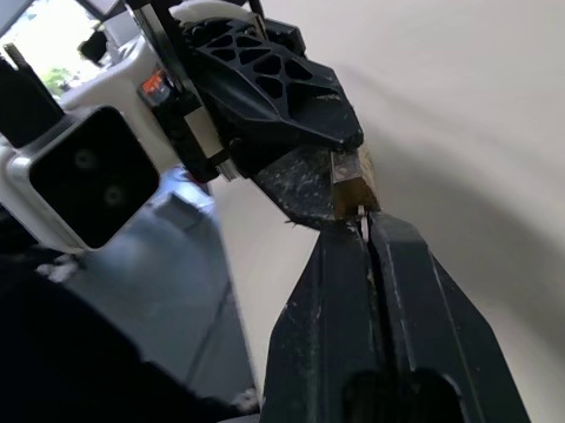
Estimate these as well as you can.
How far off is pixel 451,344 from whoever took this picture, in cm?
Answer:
6.1 cm.
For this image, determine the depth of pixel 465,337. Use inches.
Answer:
2.4 in.
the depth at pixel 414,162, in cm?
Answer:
24.0 cm.
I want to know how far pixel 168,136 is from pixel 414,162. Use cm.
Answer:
13.4 cm.
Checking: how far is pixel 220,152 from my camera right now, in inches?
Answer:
6.4 in.
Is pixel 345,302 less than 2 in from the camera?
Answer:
No.
